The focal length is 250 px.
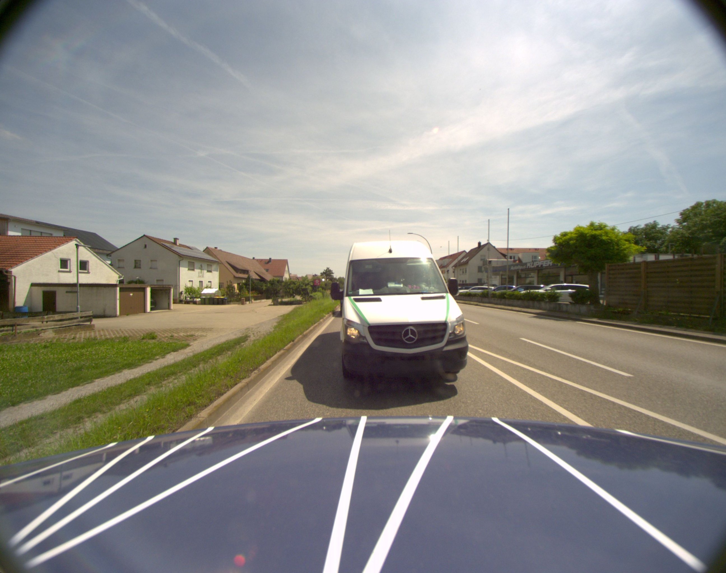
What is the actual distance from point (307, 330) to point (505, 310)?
41.6 feet

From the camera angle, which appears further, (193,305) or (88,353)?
(193,305)

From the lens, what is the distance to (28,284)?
18.8m

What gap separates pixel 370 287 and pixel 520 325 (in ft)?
25.4

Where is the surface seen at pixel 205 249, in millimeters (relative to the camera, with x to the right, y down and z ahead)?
(-31499, -7964, 50423)

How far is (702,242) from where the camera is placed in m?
31.9

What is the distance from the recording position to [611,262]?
1136 centimetres

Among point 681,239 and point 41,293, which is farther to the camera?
point 681,239

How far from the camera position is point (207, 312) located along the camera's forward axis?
949 inches

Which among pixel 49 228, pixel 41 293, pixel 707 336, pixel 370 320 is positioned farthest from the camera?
pixel 49 228

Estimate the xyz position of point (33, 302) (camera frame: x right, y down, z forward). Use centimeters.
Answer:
(-2471, 99, 1902)

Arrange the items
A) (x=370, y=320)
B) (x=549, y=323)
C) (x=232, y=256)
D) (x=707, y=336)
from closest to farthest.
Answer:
(x=370, y=320), (x=707, y=336), (x=549, y=323), (x=232, y=256)

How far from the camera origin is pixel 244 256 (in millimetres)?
66516

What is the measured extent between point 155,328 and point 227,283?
41.0 meters

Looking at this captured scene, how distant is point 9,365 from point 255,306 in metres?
25.9

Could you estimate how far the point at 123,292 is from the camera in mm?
20063

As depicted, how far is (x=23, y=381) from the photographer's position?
5.37 metres

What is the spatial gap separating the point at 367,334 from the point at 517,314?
13.6 m

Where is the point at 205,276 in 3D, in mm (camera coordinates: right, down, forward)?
(-25637, -2020, 41017)

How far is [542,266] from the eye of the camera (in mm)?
28287

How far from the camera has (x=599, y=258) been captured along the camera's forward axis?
36.8 feet

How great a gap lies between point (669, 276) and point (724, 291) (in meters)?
1.36

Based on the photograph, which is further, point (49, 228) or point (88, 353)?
point (49, 228)
